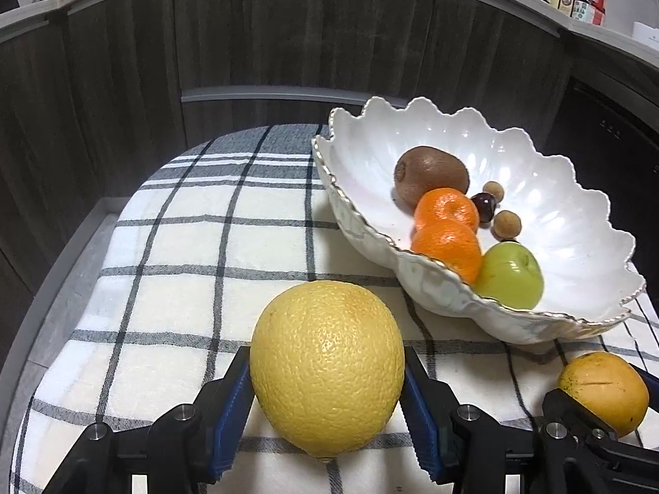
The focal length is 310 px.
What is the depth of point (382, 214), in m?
0.243
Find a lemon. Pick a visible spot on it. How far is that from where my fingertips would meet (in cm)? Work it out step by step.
Where the fingertips would meet: at (325, 355), depth ≈ 13.1 cm
Lemon: at (327, 360), depth ≈ 8.8 cm
Ahead = object depth - fingertip depth = 8.8 - 13.1 = -4.3 cm
Right of the fingertips ≈ 0.1 cm
Down from the fingertips ≈ -1.0 cm
Total distance = √(ahead² + right² + down²) = √((-4.3)² + 0.1² + (-1.0)²) = 4.4 cm
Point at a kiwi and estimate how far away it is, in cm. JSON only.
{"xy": [423, 170], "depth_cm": 22.0}
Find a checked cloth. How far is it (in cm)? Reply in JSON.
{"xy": [234, 222], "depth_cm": 23.4}
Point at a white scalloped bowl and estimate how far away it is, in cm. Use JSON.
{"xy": [584, 259], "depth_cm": 21.4}
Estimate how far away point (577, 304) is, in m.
0.184
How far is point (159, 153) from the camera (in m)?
0.769
